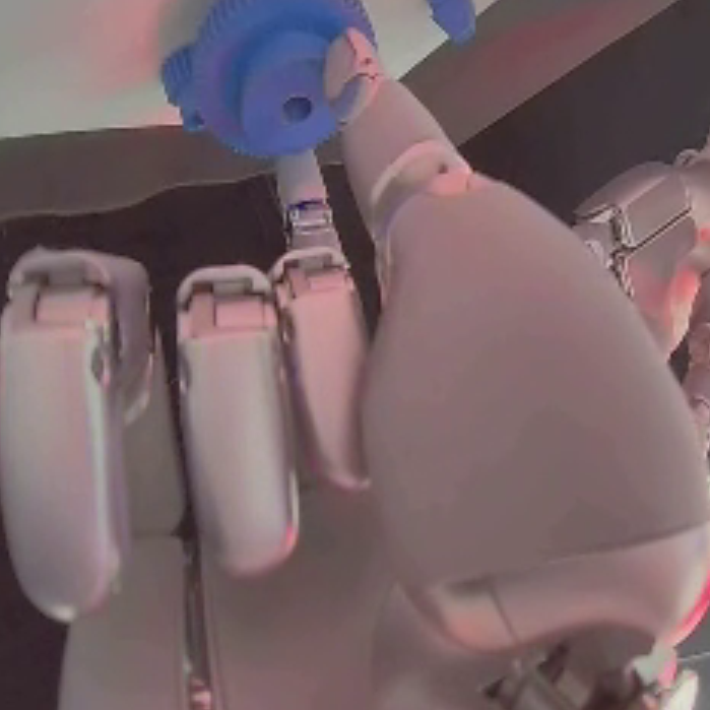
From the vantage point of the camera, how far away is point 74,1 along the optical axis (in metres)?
0.08

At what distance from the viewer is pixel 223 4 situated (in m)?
0.10

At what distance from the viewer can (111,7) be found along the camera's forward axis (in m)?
0.09

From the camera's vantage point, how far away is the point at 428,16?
184mm

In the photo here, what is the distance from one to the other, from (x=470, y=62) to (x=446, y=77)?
2.3cm

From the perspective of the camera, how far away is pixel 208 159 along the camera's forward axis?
231 millimetres

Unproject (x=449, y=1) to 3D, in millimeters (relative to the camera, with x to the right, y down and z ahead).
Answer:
(41, -129, 154)

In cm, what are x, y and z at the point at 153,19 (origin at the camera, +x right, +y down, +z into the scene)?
(-6.8, -8.0, 10.4)

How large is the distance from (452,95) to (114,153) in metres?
0.30

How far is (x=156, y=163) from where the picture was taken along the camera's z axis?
20.1 centimetres

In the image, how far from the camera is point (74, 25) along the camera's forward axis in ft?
0.29

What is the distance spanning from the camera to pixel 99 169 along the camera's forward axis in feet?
0.57

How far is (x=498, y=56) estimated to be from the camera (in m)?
0.29

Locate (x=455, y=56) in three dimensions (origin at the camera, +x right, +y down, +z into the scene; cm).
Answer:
(7.1, -17.3, 25.7)
